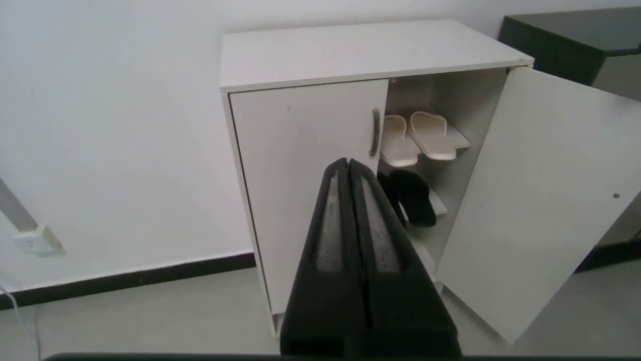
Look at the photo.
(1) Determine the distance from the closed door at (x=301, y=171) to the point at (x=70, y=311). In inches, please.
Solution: approximately 35.8 in
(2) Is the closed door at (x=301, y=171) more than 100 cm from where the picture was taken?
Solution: no
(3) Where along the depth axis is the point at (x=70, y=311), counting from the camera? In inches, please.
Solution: approximately 38.0 in
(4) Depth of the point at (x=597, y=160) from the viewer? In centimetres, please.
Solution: approximately 48.4 cm
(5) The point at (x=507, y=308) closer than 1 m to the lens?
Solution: yes
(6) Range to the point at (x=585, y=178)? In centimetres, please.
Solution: approximately 50.6 cm
